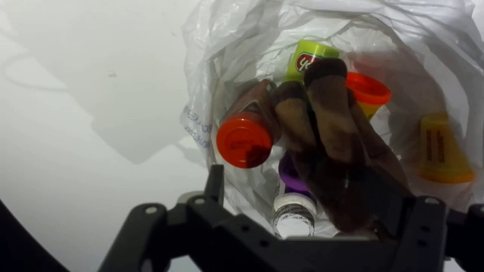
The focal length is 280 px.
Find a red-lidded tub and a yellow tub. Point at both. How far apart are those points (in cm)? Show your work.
Red-lidded tub: at (244, 141), depth ≈ 21.1 cm
Yellow tub: at (438, 147), depth ≈ 25.0 cm
Difference in the image plane ≈ 17.6 cm
Depth difference = 25.0 - 21.1 = 3.9 cm
Total distance = sqrt(difference in the image plane^2 + depth difference^2) = sqrt(17.6^2 + 3.9^2) = 18.0 cm
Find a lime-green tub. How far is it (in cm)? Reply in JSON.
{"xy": [310, 53], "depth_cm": 24.2}
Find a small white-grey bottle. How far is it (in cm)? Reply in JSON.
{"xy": [295, 223], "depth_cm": 26.7}
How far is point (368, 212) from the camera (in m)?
0.159
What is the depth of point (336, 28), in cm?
23.9
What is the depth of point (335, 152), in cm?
17.4
